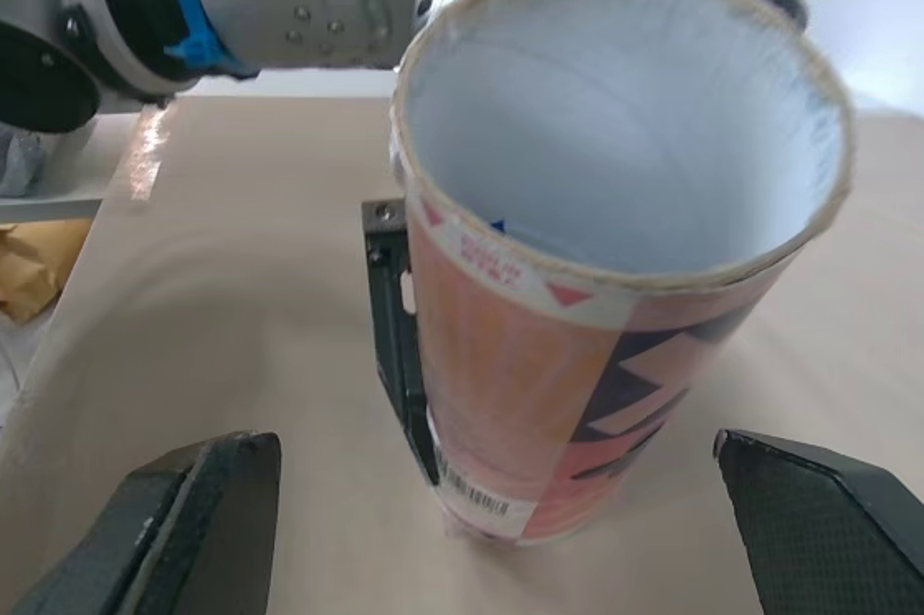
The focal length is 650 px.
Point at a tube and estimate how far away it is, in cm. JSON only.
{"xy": [599, 290], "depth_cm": 9.3}
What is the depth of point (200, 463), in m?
0.075
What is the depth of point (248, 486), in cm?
8.1
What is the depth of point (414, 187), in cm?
10.0
